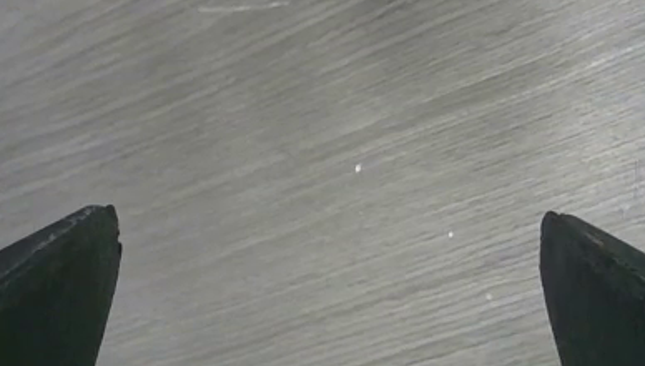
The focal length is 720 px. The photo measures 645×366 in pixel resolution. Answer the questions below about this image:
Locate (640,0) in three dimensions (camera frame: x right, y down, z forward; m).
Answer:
(0.114, -0.065, 0.251)

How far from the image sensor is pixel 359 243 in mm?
299

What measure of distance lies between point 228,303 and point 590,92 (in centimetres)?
17.5

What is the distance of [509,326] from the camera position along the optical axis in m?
0.29

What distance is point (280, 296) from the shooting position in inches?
12.36

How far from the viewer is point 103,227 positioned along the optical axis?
0.469 feet

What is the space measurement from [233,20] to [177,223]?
0.09 m

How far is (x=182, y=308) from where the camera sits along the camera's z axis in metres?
0.33

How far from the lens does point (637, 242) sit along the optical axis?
275 mm

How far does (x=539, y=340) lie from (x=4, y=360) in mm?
236

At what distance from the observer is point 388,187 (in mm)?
290

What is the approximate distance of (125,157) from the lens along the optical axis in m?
0.31

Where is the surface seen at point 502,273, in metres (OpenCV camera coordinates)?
(0.073, 0.036, 0.290)

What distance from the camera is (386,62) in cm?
27.7

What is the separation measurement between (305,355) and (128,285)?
8.5 centimetres

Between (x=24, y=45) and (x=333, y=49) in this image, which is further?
(x=24, y=45)

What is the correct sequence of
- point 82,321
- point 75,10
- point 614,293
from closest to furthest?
point 614,293 < point 82,321 < point 75,10

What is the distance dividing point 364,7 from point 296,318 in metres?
0.14

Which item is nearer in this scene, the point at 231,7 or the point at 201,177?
the point at 231,7

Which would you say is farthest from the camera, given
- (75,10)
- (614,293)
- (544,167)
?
(75,10)

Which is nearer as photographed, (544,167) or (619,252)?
(619,252)

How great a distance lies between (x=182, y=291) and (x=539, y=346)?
154mm

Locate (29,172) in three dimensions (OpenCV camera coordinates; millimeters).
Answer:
(-131, -5, 324)
